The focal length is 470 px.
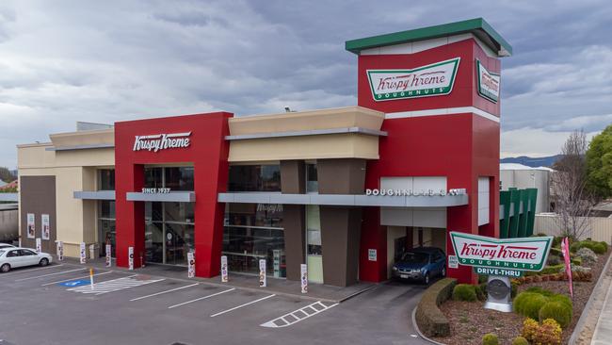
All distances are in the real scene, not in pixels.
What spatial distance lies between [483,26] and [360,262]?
12.9m

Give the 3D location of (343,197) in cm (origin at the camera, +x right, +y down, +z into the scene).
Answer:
(170, 114, 2159)

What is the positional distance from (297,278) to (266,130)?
781 centimetres

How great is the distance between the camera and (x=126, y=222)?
29.1m

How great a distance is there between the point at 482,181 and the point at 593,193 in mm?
45672

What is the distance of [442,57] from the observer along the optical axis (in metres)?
22.5

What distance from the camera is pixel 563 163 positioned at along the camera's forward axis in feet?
192

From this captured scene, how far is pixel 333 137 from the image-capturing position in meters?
22.4

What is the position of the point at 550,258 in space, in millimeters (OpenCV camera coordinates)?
(15602, 5501, 30234)

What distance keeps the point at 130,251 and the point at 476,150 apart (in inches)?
800

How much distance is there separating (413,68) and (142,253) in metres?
19.3

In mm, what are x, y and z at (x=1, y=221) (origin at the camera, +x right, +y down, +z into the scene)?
(-24888, 4039, 38688)

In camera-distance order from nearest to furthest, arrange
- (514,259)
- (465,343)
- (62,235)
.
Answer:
(465,343), (514,259), (62,235)

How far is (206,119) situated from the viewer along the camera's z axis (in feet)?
84.7

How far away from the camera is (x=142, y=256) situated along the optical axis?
29141mm

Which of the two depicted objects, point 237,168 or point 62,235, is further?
point 62,235

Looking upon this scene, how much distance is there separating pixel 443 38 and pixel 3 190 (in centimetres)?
7327

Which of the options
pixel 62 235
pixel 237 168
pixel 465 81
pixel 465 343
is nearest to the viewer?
pixel 465 343

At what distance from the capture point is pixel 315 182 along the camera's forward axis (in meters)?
24.3

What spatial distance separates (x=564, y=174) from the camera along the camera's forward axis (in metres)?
44.9

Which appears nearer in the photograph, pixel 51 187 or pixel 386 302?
pixel 386 302

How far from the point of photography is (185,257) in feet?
97.2
